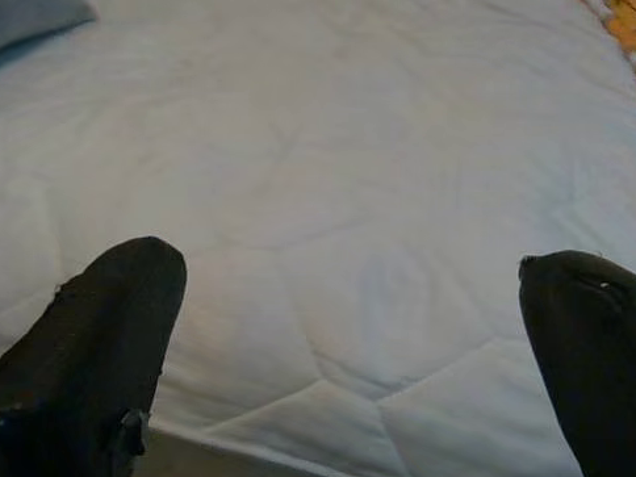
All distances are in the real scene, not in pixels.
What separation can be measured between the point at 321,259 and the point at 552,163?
0.24 metres

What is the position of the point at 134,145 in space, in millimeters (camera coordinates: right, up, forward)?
(-161, 81, 470)

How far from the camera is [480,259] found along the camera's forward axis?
1.269 feet

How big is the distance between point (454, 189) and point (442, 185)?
10 mm

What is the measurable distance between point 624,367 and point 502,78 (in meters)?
0.59

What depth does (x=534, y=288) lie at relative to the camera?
9.8cm

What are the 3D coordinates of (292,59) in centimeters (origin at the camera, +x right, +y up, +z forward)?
(-2.9, 20.4, 61.3)

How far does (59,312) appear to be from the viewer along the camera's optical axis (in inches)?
2.84

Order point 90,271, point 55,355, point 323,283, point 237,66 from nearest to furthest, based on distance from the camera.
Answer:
point 55,355, point 90,271, point 323,283, point 237,66

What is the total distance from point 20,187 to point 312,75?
313 mm

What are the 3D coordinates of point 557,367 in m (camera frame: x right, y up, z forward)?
(0.039, -0.021, 0.088)

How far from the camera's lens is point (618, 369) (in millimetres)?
72

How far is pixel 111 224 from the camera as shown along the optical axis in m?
0.40

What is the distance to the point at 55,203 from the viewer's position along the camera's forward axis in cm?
41.3

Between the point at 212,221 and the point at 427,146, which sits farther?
the point at 427,146

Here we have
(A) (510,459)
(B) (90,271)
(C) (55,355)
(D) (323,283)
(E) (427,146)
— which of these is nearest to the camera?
(C) (55,355)

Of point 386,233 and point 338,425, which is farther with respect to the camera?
point 386,233

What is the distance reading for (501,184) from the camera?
45.2cm

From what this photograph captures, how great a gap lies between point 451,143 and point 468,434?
0.27 meters

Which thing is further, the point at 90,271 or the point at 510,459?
the point at 510,459

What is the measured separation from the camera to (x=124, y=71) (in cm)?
57.3

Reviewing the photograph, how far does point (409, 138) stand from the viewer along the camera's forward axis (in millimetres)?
499

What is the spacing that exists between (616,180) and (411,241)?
204 millimetres
